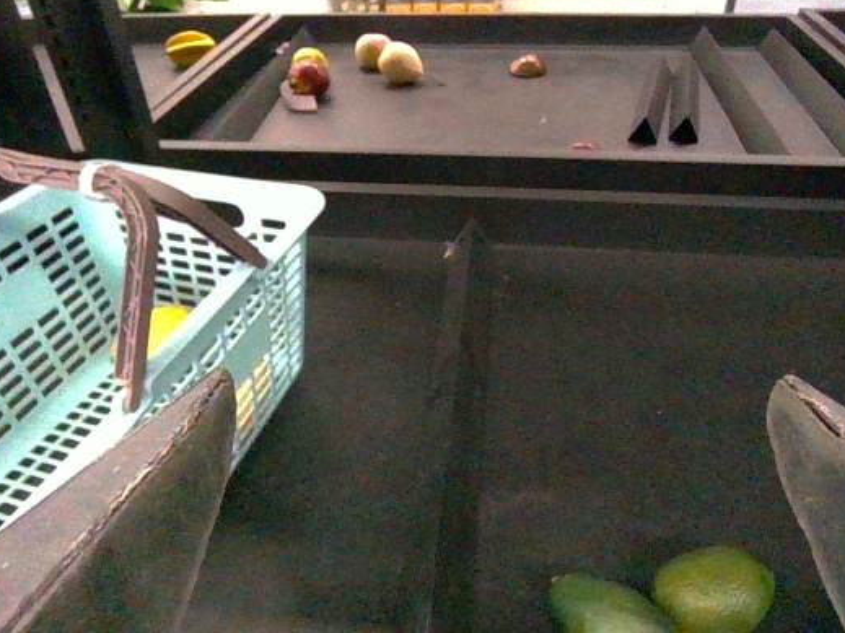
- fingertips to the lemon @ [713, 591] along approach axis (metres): 0.168
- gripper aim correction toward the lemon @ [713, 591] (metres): right: 0.159 / down: 0.320
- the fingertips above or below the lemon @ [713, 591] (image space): above
